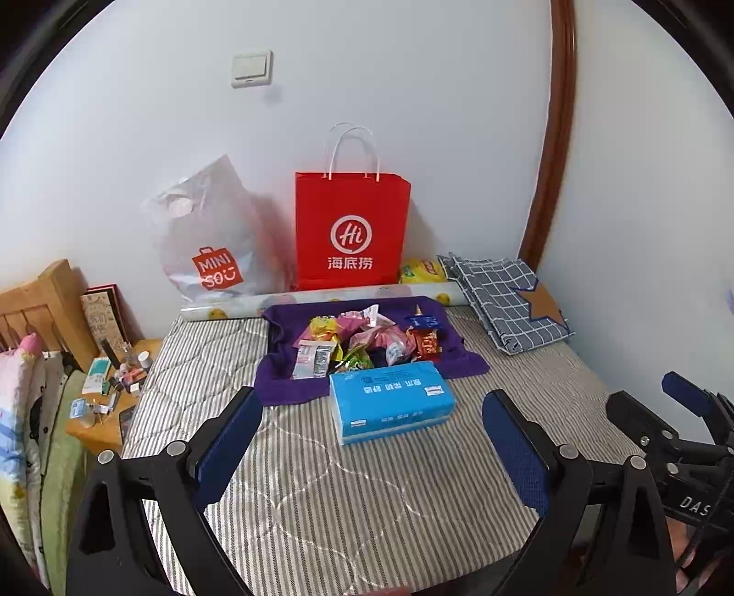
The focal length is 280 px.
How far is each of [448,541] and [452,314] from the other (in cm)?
48.5

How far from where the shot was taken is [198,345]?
47.0 cm

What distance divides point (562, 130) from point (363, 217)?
25.43 inches

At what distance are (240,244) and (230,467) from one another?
48.9cm

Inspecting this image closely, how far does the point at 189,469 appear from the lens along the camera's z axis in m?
0.059

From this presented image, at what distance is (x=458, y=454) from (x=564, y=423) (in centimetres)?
21.7

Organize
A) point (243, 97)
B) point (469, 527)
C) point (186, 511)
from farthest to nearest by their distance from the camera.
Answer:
1. point (243, 97)
2. point (469, 527)
3. point (186, 511)

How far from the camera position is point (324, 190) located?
50.1 centimetres

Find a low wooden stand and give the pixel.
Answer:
[107,436]

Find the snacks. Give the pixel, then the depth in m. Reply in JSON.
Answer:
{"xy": [363, 342], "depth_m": 0.448}

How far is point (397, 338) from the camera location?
0.456m

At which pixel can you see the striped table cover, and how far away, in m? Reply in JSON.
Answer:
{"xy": [321, 482], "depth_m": 0.296}

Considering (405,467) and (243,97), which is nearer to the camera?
(405,467)

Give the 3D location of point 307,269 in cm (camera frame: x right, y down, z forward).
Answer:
(-14.0, -9.2, 59.5)

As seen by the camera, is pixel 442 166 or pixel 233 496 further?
pixel 442 166

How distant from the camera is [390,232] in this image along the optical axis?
57.6cm

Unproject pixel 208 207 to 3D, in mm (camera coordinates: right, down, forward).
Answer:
(-283, -181, 403)

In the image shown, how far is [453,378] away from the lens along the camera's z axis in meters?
0.464

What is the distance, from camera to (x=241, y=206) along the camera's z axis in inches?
18.00

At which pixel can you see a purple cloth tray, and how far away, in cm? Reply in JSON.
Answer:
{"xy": [461, 362], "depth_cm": 45.1}

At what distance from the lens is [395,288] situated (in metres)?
0.616
